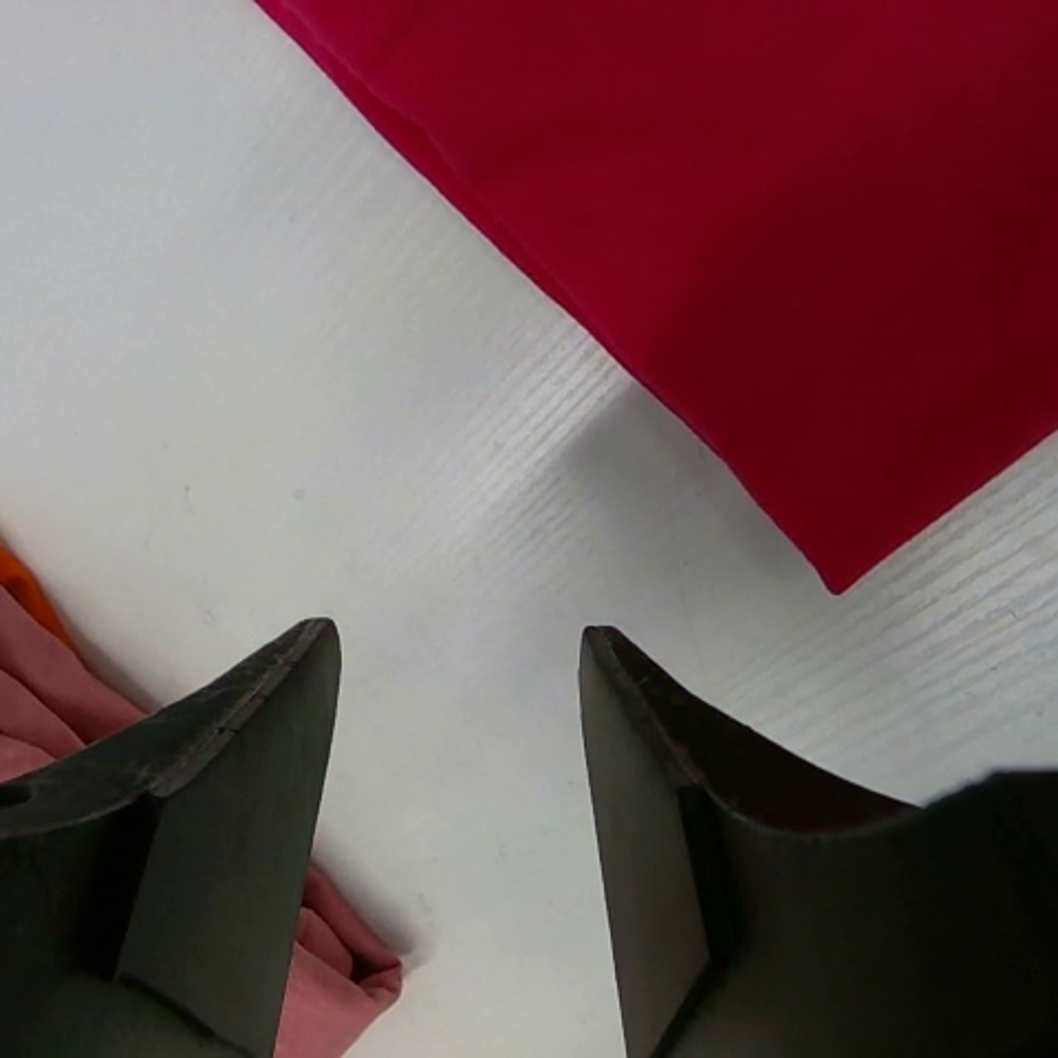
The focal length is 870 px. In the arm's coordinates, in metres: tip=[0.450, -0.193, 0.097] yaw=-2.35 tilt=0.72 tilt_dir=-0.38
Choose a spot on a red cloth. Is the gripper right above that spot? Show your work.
Red cloth: at (878, 236)
Where the gripper would land: (563, 546)
Error right in the image ≈ 0.065 m
Error up in the image ≈ 0.072 m
Image right, in the arm's axes = (cos(yaw), sin(yaw)) = (cos(-2.35), sin(-2.35)) = (-0.703, -0.711)
Image up, in the arm's axes = (-sin(yaw), cos(yaw)) = (0.711, -0.703)
Move = error right · image right + error up · image up = 0.065 · (-0.703, -0.711) + 0.072 · (0.711, -0.703) = (0.005, -0.097) m
New position = tip + move = (0.450, -0.193) + (0.005, -0.097) = (0.455, -0.290) m
Distance to move = √(0.005² + (-0.097)²) = 0.097 m
Lined up (within 0.02 m)? 0.097 ≥ 0.02, so no
